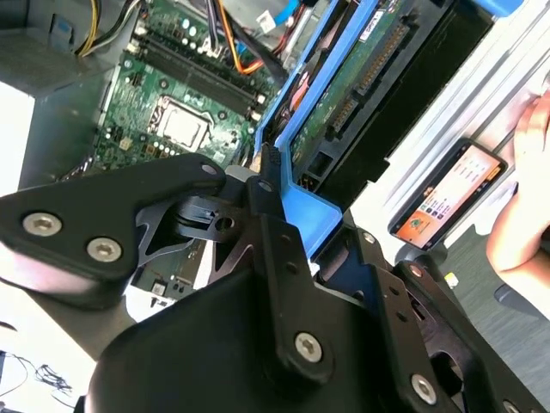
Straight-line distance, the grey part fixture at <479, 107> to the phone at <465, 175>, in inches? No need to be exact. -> It's about 4 inches.
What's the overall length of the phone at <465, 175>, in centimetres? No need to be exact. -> Roughly 16 centimetres.
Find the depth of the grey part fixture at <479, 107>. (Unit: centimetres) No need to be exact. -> It's about 42 centimetres away.
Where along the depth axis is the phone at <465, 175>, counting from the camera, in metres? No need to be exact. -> It's about 0.45 metres away.
